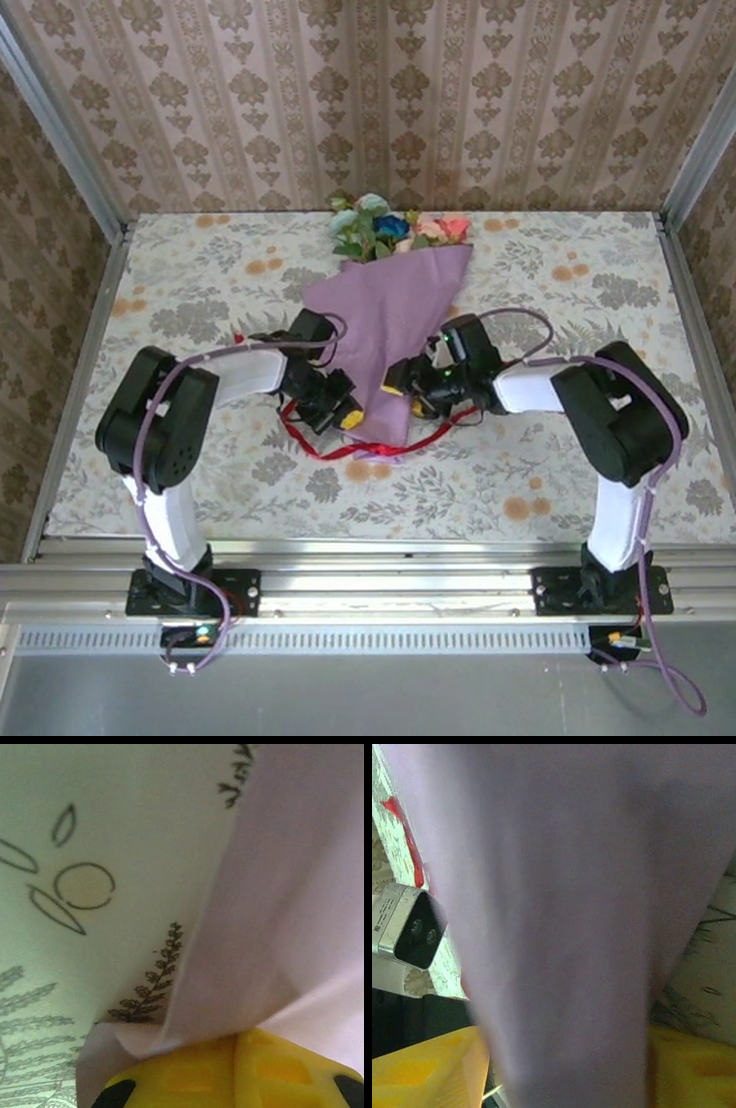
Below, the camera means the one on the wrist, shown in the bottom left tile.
Measured from the camera, the paper @ (356, 916) is 7 centimetres away.
To grasp the paper @ (356, 916), the jaws have to slide right.
